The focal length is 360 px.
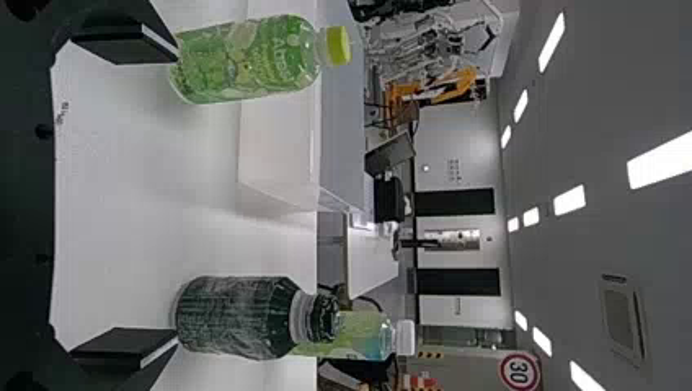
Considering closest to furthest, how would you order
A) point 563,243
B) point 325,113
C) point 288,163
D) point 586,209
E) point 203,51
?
point 203,51 → point 288,163 → point 325,113 → point 586,209 → point 563,243

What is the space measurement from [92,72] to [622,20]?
15.074 ft

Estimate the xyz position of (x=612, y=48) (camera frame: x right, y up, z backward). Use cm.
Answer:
(271.9, 152.2, -365.6)

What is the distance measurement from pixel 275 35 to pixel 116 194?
0.556 feet

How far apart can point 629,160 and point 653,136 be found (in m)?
0.45

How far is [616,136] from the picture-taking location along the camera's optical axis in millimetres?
3610

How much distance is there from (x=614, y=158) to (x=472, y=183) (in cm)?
430.6

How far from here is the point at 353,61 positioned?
68.2cm

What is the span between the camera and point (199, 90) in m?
0.31

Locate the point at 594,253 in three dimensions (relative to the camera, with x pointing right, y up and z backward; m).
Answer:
(2.940, -0.721, -4.247)

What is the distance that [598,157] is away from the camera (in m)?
4.05

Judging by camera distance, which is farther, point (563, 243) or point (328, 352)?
point (563, 243)

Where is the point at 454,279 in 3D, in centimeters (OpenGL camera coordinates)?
(238.7, -198.9, -820.5)

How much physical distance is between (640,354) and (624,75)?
2670mm

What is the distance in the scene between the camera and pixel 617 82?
3562 millimetres

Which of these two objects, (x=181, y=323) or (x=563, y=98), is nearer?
(x=181, y=323)

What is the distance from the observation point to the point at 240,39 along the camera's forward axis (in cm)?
28.1

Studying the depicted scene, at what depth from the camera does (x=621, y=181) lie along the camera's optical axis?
3.56 m

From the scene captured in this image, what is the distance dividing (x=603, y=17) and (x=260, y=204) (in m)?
4.88

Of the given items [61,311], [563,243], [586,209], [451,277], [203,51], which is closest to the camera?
[61,311]

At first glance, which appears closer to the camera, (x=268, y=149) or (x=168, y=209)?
(x=168, y=209)

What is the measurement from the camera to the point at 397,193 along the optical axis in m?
1.64

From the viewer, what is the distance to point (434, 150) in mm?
8034
